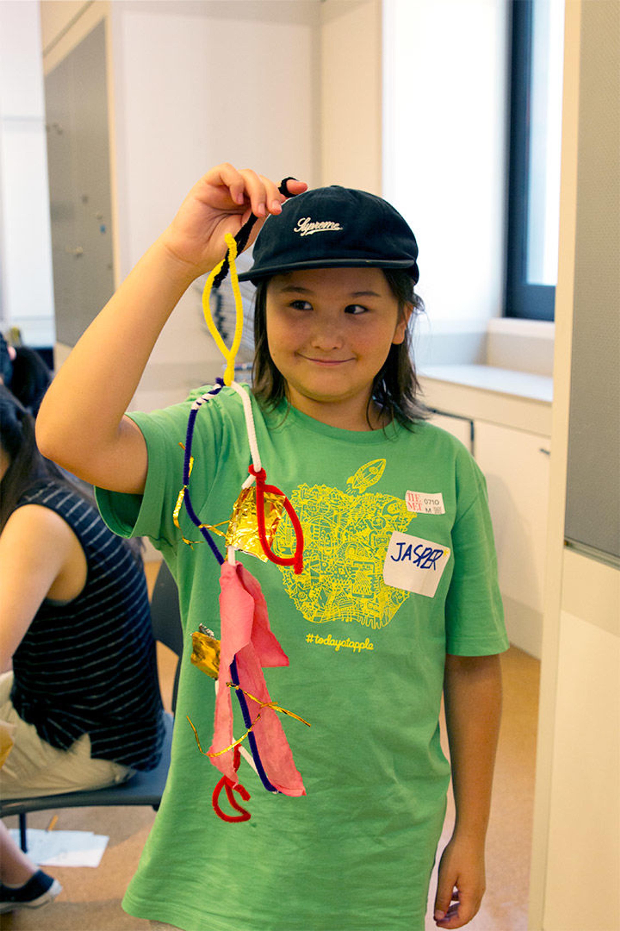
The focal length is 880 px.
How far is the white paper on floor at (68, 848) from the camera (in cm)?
203.3
